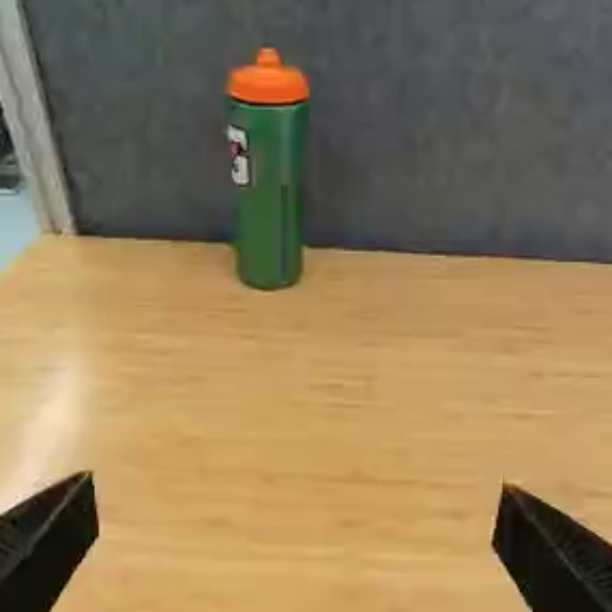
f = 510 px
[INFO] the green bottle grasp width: 0.06 m.
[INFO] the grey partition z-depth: 0.52 m.
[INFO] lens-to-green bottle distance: 0.49 m.
